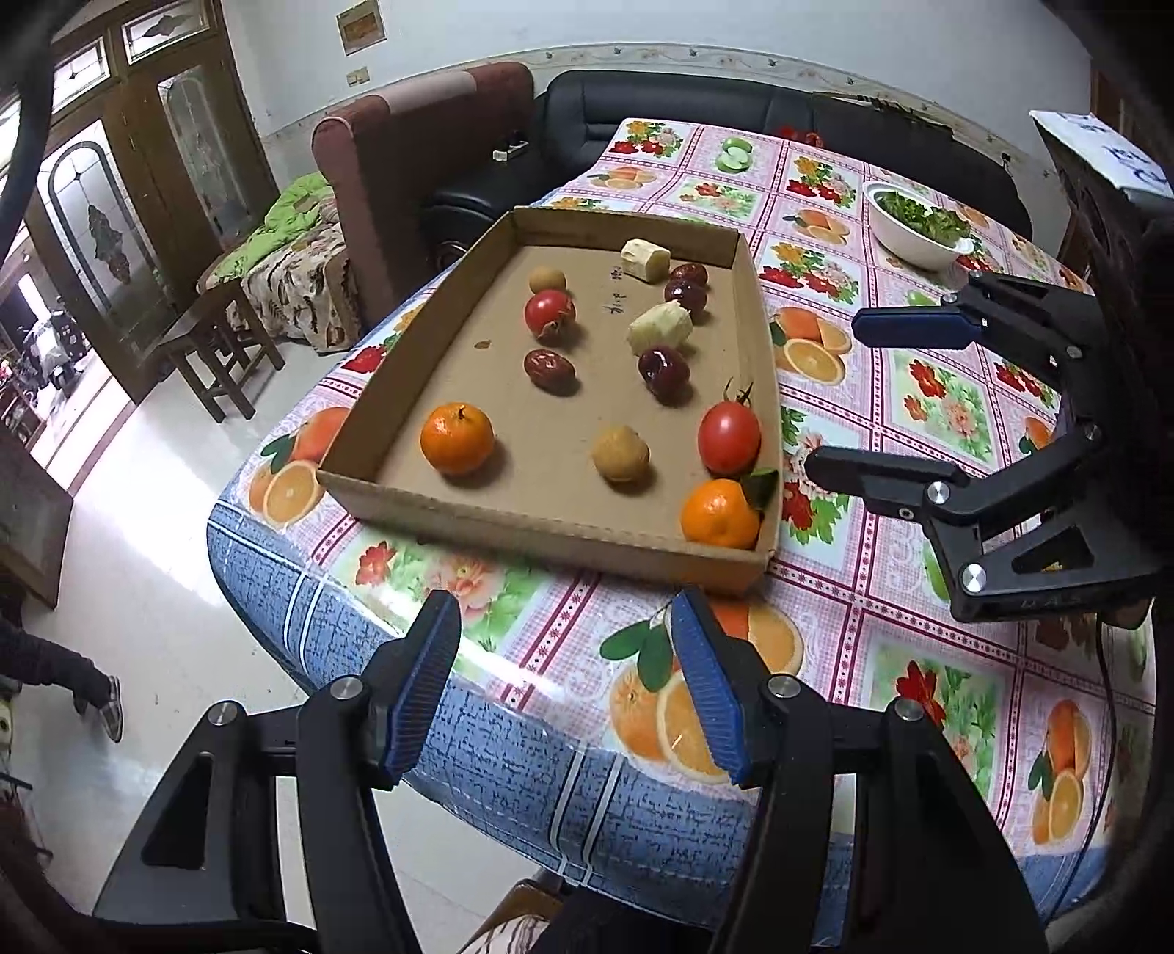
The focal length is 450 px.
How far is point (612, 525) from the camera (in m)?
0.207
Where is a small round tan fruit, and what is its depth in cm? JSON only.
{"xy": [617, 452], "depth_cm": 20.6}
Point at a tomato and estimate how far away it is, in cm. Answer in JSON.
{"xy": [548, 310], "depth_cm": 26.4}
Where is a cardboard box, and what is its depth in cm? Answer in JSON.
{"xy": [540, 501], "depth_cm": 21.7}
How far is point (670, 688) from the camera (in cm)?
15.9
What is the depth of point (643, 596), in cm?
18.9
